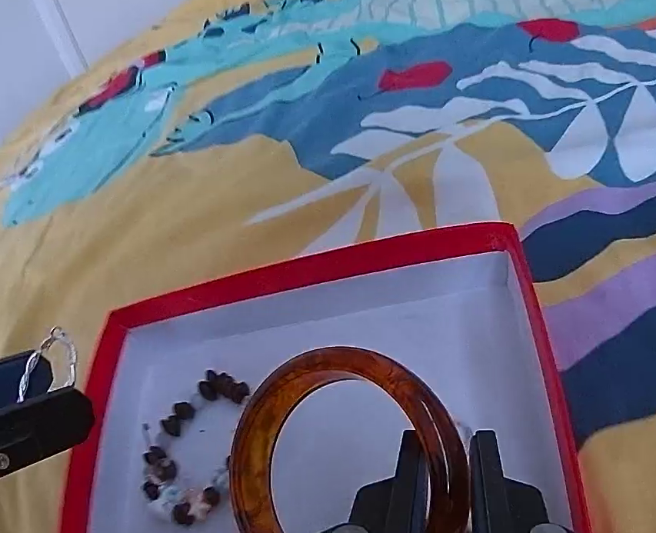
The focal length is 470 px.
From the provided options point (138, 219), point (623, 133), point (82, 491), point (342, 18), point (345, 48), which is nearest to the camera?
point (82, 491)

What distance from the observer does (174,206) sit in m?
0.347

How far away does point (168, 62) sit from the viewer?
670 mm

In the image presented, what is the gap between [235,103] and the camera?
446 millimetres

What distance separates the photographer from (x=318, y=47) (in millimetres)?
480

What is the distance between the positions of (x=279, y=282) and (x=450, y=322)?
0.077 meters

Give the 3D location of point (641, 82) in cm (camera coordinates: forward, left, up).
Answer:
(27.1, -21.4, 14.3)

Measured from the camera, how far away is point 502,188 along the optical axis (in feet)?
0.742

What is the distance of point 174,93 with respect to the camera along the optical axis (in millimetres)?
554

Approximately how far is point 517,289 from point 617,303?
4.7 cm

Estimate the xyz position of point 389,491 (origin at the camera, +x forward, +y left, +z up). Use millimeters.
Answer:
(89, -11, -46)

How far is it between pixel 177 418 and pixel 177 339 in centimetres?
4.2

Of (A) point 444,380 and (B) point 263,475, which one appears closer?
(B) point 263,475

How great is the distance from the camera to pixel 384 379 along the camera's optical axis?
11.9cm

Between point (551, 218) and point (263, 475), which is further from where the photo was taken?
point (551, 218)

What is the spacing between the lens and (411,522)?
0.256 ft

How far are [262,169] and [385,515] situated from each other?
279 mm

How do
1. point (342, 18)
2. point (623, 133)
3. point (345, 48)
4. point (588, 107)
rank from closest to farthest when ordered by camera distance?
point (623, 133) → point (588, 107) → point (345, 48) → point (342, 18)

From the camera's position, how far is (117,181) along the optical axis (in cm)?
43.0

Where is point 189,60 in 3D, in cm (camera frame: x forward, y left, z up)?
(64.1, 21.9, 30.4)

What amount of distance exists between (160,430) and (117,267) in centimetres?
15.3

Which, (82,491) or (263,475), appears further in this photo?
(82,491)

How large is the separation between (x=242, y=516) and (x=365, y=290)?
0.369 feet
